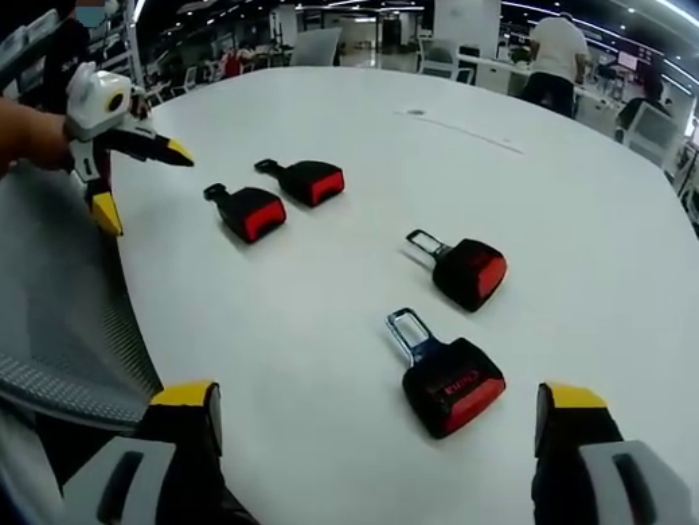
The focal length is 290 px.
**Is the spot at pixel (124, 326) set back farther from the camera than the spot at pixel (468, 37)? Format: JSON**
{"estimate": false}

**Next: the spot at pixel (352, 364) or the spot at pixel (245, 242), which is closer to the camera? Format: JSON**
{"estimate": "spot at pixel (352, 364)"}

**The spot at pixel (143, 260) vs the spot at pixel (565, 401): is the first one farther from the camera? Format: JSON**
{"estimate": true}

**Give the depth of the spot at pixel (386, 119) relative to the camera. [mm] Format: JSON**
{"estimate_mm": 558}

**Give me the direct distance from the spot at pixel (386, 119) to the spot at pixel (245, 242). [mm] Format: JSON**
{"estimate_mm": 439}

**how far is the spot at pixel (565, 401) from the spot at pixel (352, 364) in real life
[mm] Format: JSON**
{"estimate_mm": 140}

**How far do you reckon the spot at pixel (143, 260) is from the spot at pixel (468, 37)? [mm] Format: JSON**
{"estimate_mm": 4367}

